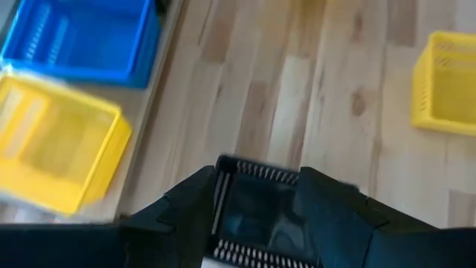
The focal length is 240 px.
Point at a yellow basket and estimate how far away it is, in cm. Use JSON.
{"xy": [65, 129], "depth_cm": 30.6}
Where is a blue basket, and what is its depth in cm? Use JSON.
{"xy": [83, 40], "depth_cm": 33.6}
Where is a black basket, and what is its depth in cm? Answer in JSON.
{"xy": [260, 239], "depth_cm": 30.1}
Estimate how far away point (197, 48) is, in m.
0.37
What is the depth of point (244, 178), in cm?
31.8
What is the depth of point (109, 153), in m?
0.25
